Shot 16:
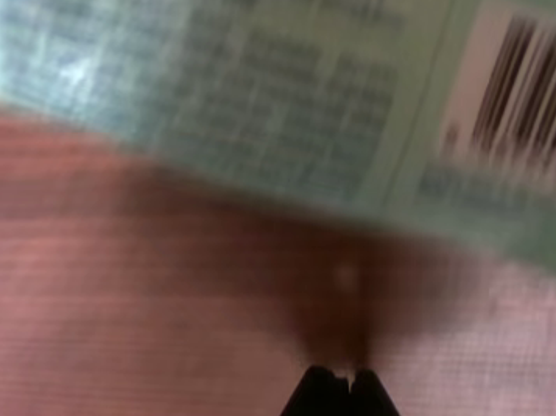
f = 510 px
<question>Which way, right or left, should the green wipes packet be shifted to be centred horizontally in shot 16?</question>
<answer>left</answer>
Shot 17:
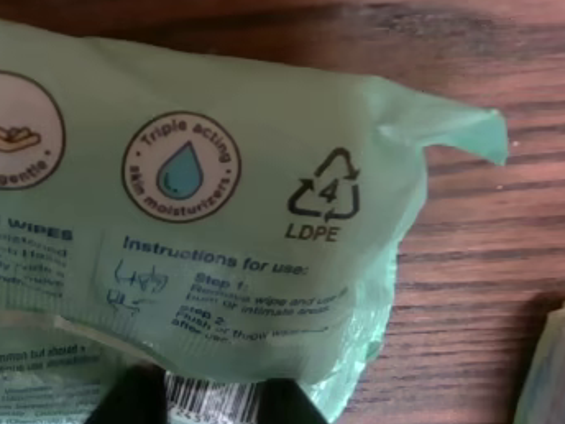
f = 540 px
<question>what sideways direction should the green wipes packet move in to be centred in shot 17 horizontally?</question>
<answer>right</answer>
